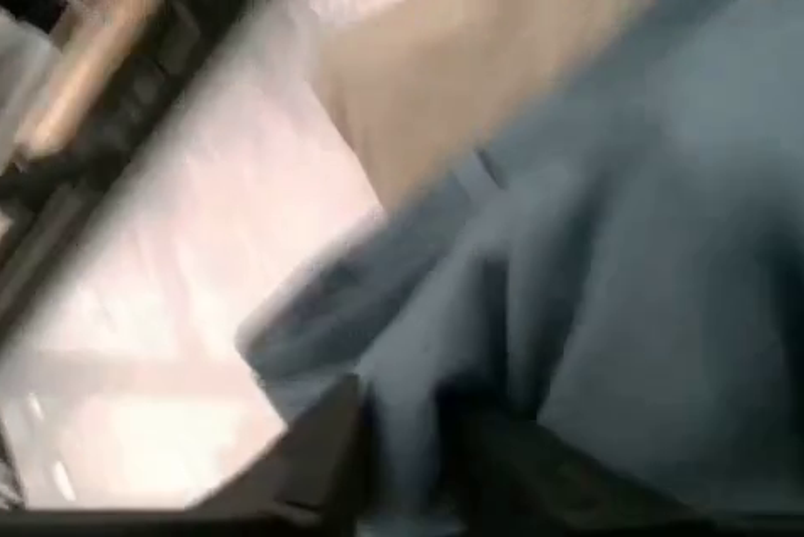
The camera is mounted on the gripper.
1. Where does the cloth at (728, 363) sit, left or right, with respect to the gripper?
That's right.
